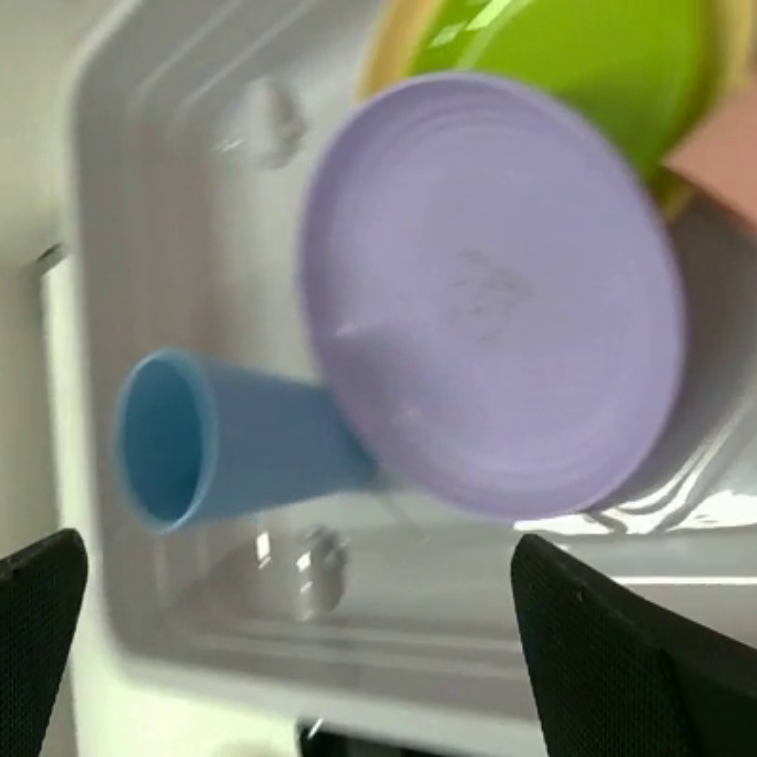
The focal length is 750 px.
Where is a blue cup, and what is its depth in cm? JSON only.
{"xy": [218, 439], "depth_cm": 33.6}
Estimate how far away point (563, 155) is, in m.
0.27
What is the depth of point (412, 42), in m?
0.38
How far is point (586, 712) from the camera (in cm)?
10.6
